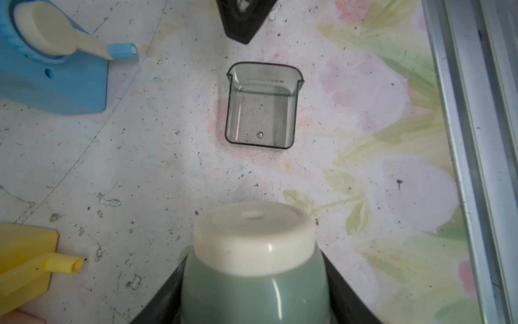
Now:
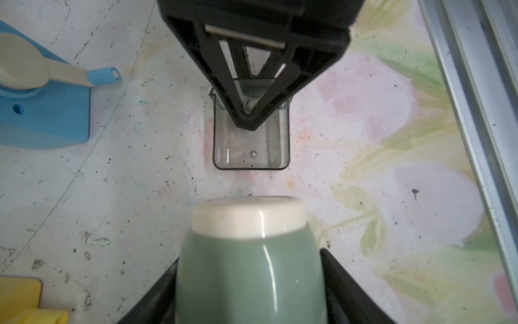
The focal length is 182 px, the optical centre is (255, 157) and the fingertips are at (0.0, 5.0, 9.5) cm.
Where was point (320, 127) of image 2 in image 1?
[319, 116]
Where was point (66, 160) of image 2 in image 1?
[84, 126]
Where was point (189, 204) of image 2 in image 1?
[194, 176]
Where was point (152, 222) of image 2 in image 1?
[160, 189]
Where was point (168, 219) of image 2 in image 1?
[174, 188]
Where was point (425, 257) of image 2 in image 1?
[402, 240]
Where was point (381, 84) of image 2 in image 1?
[380, 81]
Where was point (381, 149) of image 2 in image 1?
[373, 141]
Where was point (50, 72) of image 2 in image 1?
[77, 42]
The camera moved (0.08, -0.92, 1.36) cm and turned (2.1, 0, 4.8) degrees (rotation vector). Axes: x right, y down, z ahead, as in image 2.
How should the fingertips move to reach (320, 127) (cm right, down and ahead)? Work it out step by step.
In image 1: (319, 116)
Lens distortion: small
With the camera's turn undone = (319, 116) rotated by (-2.1, 0, -4.8) degrees = (315, 118)
Parallax in y = 118 − 127 = -9 px, too small to triangulate
Estimated depth ≈ 14.5 cm
Right of the camera = (x − centre x) × depth / focal length = (320 − 255) × 14.5 / 182 = 5.2 cm
Down from the camera = (y − centre y) × depth / focal length = (127 − 157) × 14.5 / 182 = -2.4 cm
From the fingertips = (right, down, depth) − fingertips = (5.2, -2.4, 14.5) − (0.0, 5.0, 9.5) = (5.2, -7.4, 5.0) cm
Would the fingertips close on that exact spot? no
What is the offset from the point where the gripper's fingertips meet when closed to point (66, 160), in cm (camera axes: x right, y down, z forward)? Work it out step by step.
In image 1: (84, 126)
Lens distortion: small
With the camera's turn undone = (84, 126) rotated by (-2.1, 0, -4.8) degrees = (83, 147)
Parallax in x = 83 − 66 = 17 px
Pixels from centre = 83 − 255 = -172 px
Depth = (focal length × move right − pixels from centre × move ahead) / parallax = (182 × 0.08 − (-172) × 1.36) / 17 = (14.56 − (-233.92)) / 17 = 248.48 / 17 = 14.6 cm
Right of the camera = (x − centre x) × depth / focal length = (66 − 255) × 14.6 / 182 = -15.2 cm
Down from the camera = (y − centre y) × depth / focal length = (160 − 157) × 14.6 / 182 = 0.2 cm
From the fingertips = (right, down, depth) − fingertips = (-15.2, 0.2, 14.6) − (0.0, 5.0, 9.5) = (-15.2, -4.8, 5.1) cm
Would the fingertips close on that exact spot? no
